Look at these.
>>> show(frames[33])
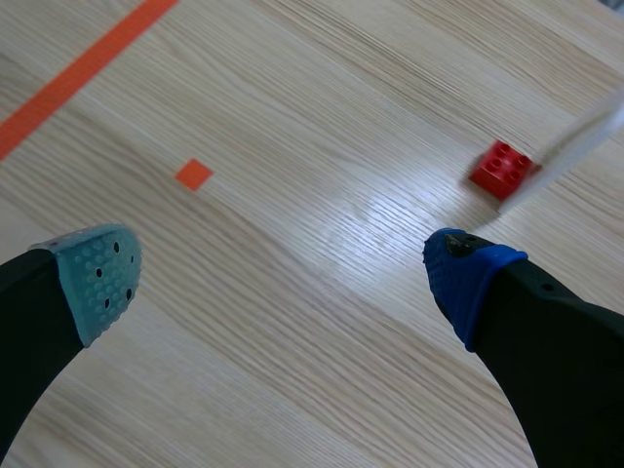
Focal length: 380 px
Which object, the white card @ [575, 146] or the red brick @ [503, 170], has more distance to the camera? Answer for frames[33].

The red brick.

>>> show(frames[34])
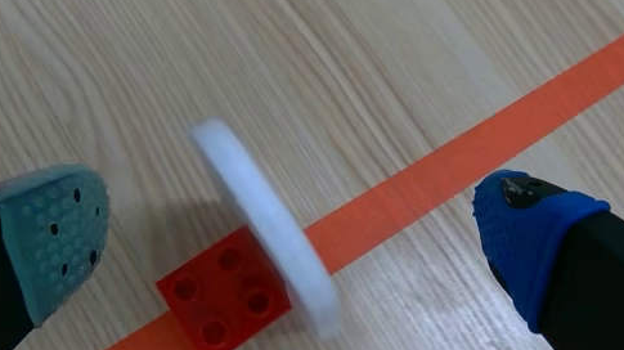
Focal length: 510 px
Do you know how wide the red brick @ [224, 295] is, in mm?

Roughly 36 mm.

